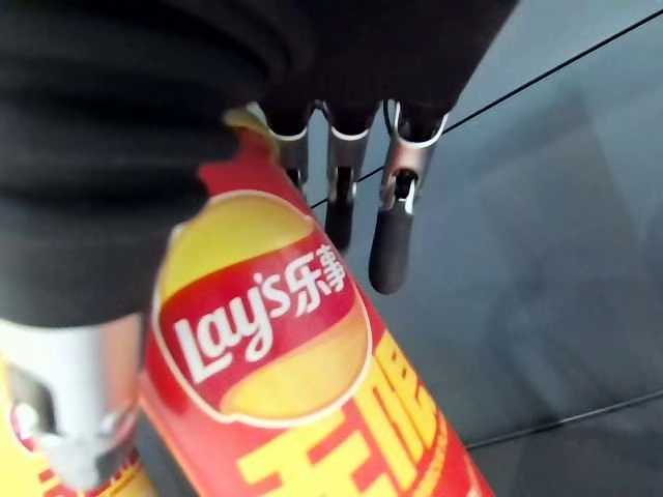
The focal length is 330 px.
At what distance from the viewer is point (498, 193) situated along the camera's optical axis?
307mm

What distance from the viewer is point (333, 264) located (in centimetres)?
8.9

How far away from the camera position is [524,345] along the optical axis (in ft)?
1.069

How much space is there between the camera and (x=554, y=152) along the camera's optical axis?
28.2 centimetres

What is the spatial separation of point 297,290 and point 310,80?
0.049 m

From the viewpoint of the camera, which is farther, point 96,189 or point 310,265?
point 310,265

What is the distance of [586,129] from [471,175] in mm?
90

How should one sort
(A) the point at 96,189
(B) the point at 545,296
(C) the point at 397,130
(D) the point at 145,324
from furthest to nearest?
1. (B) the point at 545,296
2. (C) the point at 397,130
3. (D) the point at 145,324
4. (A) the point at 96,189

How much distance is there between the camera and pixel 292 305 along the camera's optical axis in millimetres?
79

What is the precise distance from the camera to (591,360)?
0.993 feet

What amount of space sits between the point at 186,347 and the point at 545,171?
0.330m

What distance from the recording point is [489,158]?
0.999 feet

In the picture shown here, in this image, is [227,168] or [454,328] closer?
[227,168]

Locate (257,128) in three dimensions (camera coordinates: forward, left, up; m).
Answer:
(0.102, 0.018, 0.042)

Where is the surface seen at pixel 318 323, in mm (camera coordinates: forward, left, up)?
(80, -1, -14)

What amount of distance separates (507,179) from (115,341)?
0.334 metres

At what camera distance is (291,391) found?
0.073 m

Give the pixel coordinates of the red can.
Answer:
(311, 362)
